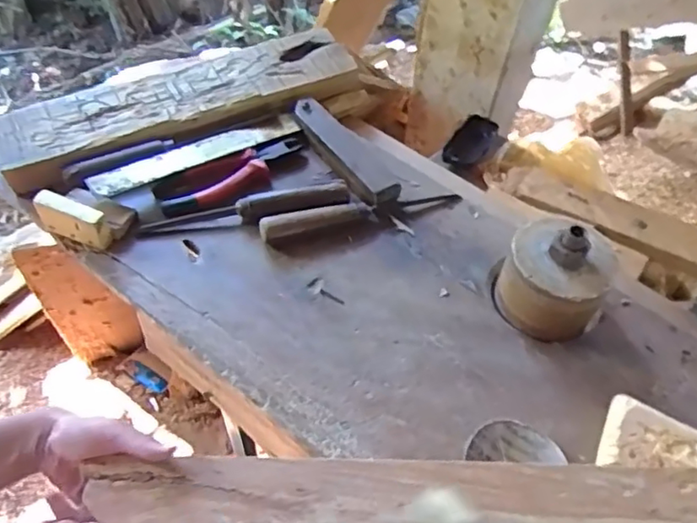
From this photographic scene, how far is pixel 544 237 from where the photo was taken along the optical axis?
23.63 inches

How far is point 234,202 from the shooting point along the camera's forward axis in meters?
0.687

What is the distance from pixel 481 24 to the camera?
33.86 inches

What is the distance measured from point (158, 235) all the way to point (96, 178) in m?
0.096

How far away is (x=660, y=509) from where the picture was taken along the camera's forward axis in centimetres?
46.0

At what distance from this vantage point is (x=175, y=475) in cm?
49.9

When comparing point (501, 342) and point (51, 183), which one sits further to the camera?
point (51, 183)

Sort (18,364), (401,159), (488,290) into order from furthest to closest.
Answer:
(18,364) → (401,159) → (488,290)

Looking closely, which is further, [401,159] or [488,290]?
[401,159]

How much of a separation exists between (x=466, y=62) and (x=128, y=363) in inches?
40.18

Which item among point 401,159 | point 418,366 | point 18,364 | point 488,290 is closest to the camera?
point 418,366

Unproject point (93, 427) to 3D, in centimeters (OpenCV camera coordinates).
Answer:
(-21.5, 13.9, 50.9)

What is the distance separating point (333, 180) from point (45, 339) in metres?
1.216

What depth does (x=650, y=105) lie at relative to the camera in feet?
7.881

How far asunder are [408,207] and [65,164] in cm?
40.2

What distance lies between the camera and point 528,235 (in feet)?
1.978

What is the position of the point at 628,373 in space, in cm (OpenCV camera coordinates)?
(27.2, 10.9, 58.8)

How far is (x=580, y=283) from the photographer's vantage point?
1.865 ft

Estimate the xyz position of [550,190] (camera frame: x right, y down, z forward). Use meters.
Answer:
(0.275, -0.097, 0.823)

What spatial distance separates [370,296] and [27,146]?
0.451 metres

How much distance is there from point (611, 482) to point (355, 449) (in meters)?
0.209

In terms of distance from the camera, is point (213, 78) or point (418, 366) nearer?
point (418, 366)

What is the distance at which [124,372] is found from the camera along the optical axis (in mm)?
1415
